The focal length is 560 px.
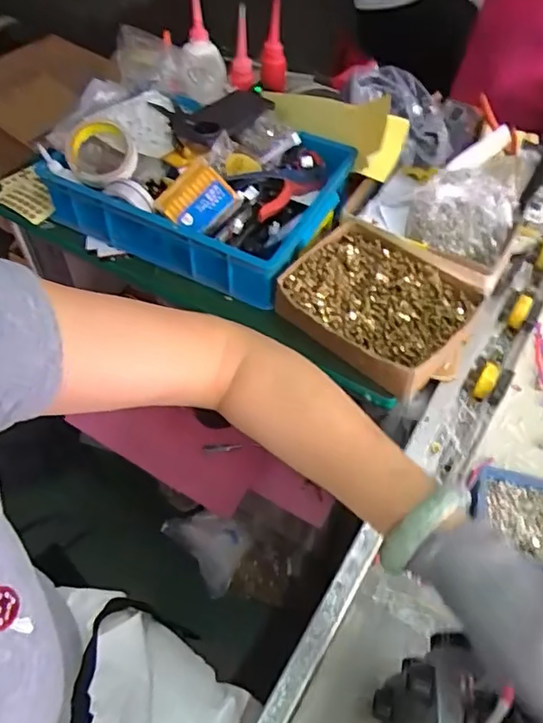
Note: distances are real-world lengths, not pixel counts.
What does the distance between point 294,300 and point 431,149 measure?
34.9cm

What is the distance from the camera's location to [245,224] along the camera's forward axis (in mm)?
750

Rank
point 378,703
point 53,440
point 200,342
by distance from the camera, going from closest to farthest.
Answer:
point 200,342
point 378,703
point 53,440

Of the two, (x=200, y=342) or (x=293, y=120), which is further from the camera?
(x=293, y=120)

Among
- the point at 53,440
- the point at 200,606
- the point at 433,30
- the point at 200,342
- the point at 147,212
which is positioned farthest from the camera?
the point at 433,30

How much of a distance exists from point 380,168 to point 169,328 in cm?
52.3

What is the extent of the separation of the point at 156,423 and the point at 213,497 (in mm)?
180

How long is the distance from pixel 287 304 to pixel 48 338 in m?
0.41

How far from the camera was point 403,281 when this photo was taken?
71.2 cm

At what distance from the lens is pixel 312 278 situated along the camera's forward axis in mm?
707

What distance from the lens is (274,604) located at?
45.21 inches

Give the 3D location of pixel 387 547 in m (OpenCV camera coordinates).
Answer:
(0.070, 0.112, 0.337)

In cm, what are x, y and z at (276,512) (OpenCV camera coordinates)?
(1.0, 33.5, 124.3)

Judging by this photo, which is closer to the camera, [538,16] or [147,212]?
[147,212]

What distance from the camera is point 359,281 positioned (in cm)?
72.1

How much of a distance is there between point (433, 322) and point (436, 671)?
414 millimetres

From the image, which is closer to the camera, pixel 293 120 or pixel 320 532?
pixel 293 120

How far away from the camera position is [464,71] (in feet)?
5.05

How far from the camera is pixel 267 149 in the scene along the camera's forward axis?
80.9 cm

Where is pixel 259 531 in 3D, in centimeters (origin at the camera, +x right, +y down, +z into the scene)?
(-2.8, 38.2, 126.0)

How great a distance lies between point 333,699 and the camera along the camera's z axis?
480mm

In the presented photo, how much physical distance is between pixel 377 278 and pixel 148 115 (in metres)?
0.45

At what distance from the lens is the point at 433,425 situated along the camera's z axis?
64.7 centimetres
